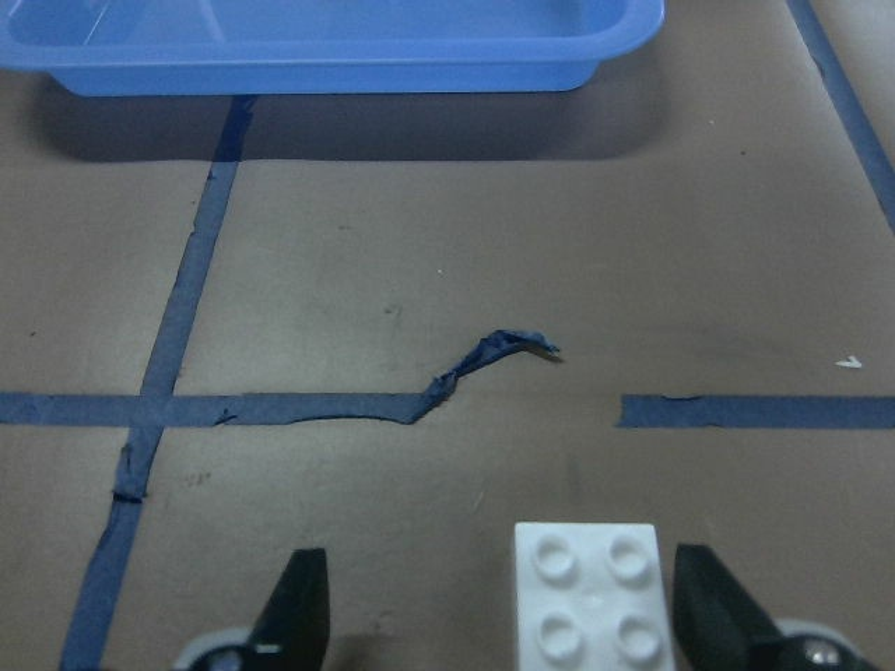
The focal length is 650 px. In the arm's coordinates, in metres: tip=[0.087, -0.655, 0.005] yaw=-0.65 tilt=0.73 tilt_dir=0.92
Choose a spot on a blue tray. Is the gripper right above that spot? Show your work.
Blue tray: at (104, 48)
Spot straight below the gripper: (497, 574)
Error right in the image ≈ -0.131 m
Error up in the image ≈ 0.174 m
Image right, in the arm's axes = (cos(yaw), sin(yaw)) = (cos(-0.65), sin(-0.65)) = (0.796, -0.605)
Image up, in the arm's axes = (-sin(yaw), cos(yaw)) = (0.605, 0.796)
Move = error right * image right + error up * image up = -0.131 * (0.796, -0.605) + 0.174 * (0.605, 0.796) = (0.001, 0.218) m
Goal = tip + move = (0.087, -0.655) + (0.001, 0.218) = (0.088, -0.437) m
Length of the move = sqrt(0.001^2 + 0.218^2) = 0.218 m
Lined up (within 0.02 m)? 0.218 >= 0.02, so no
